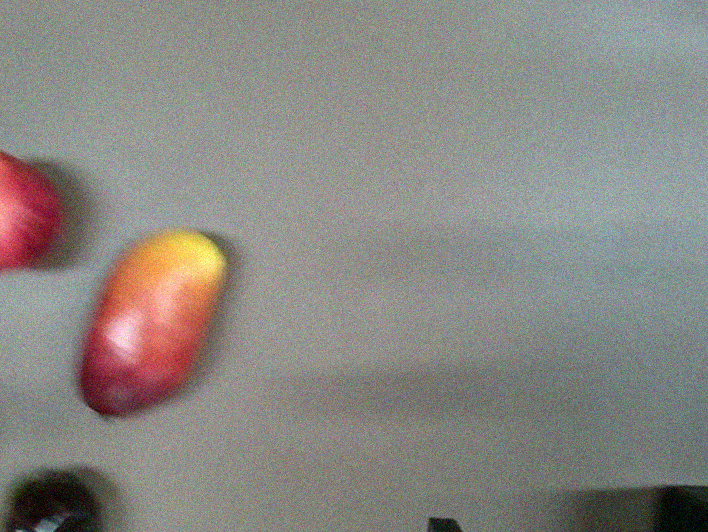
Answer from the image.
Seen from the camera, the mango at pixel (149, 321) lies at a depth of 31 cm.
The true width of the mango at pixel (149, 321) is 7 cm.
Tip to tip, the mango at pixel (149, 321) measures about 11 cm.
